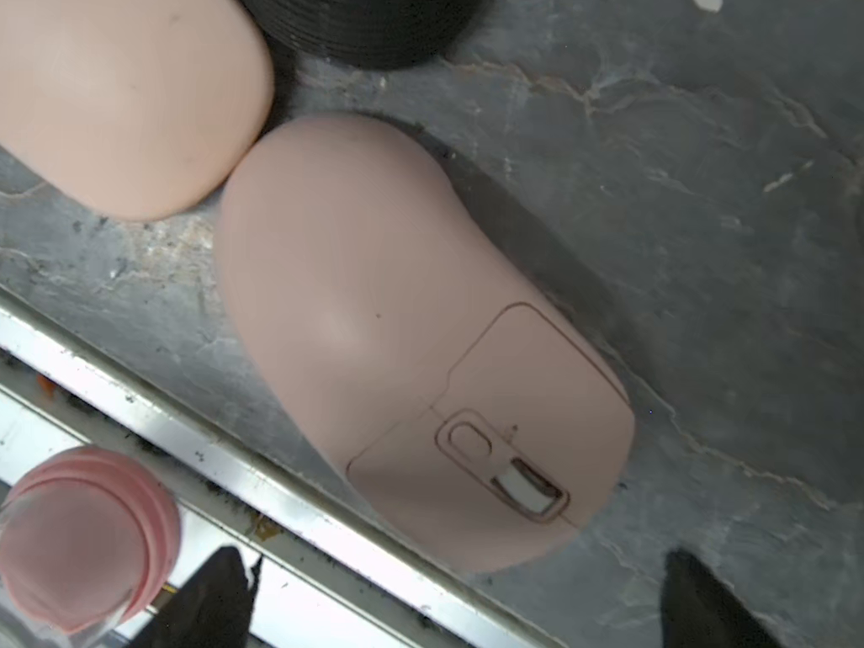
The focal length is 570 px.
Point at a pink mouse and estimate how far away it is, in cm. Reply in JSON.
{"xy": [427, 369], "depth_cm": 11.1}
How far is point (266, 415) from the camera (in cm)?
14.8
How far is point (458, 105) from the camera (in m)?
0.139
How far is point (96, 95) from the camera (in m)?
0.116
